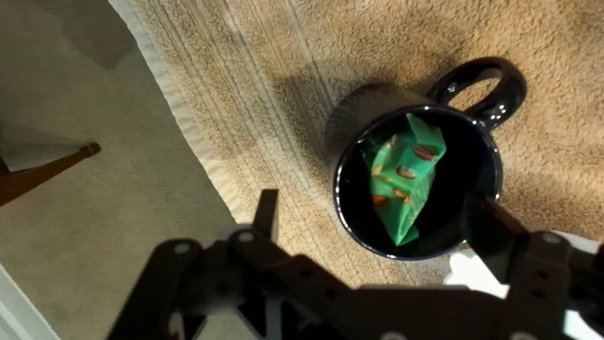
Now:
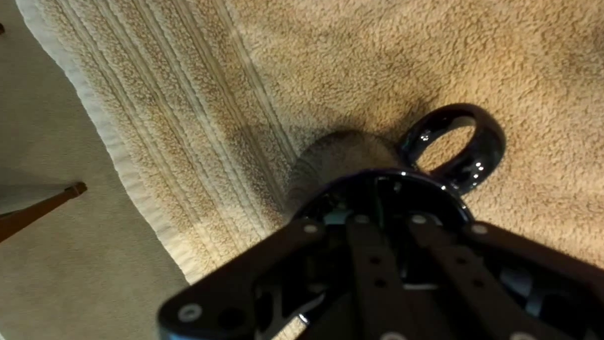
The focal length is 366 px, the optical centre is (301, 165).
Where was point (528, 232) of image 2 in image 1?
[536, 176]
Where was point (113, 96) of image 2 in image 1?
[172, 47]
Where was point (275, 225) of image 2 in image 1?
[313, 166]
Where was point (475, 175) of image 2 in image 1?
[497, 117]
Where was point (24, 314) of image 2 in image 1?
[42, 268]
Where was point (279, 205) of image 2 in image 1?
[316, 148]
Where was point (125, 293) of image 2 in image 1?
[139, 249]
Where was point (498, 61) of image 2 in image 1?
[519, 16]
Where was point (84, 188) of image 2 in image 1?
[99, 149]
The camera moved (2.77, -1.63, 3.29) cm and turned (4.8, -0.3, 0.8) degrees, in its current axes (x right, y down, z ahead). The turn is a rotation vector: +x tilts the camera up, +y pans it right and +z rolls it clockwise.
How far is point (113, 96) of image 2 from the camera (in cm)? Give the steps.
In image 1: (172, 47)
Lens distortion: small
With the camera's turn undone = (172, 47) rotated by (-4.8, 0.3, -0.8) degrees = (176, 82)
Shift in x = 176 - 113 = 63 px
Pixels from centre = 176 - 301 = -125 px
Depth = (focal length * move right - pixels from centre * move ahead) / shift = (366 * 2.77 - (-125) * 3.29) / 63 = (1013.82 - (-411.25)) / 63 = 1425.07 / 63 = 22.6 cm
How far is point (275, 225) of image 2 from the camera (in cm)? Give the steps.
In image 1: (313, 166)
Lens distortion: small
With the camera's turn undone = (313, 166) rotated by (-4.8, 0.3, -0.8) degrees = (315, 197)
Shift in x = 315 - 275 = 40 px
Pixels from centre = 315 - 301 = 14 px
Depth = (focal length * move right - pixels from centre * move ahead) / shift = (366 * 2.77 - 14 * 3.29) / 40 = (1013.82 - 46.06) / 40 = 967.76 / 40 = 24.2 cm
